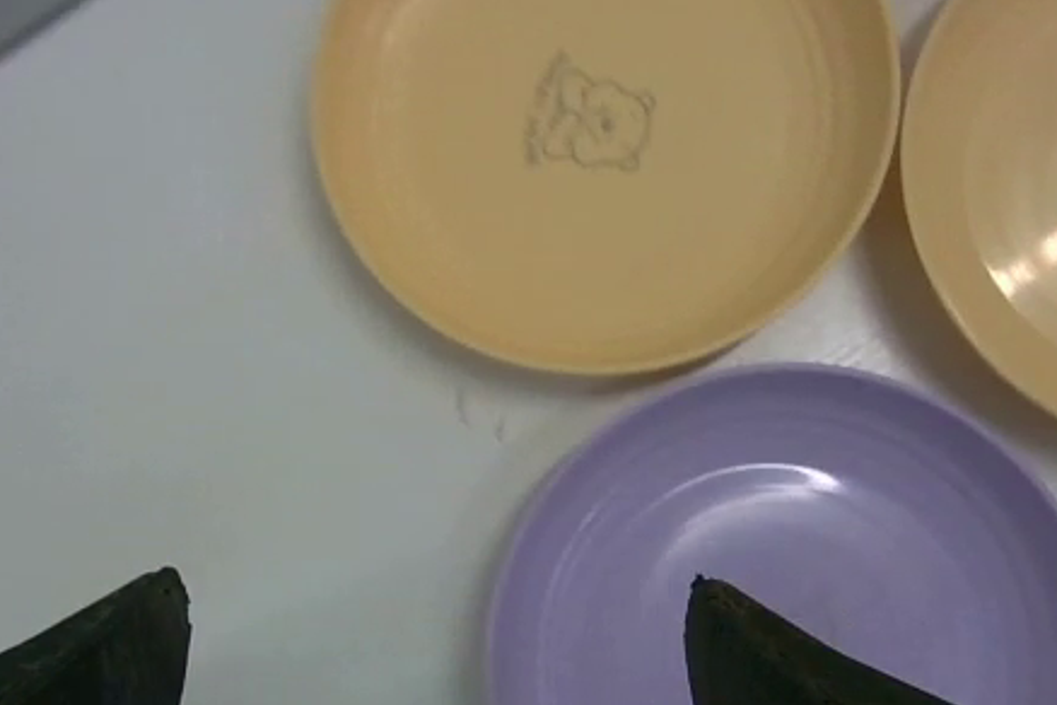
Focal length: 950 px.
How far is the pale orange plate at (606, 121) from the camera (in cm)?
31.9
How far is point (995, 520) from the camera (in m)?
0.311
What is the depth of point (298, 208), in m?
0.352
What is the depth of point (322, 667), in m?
0.340
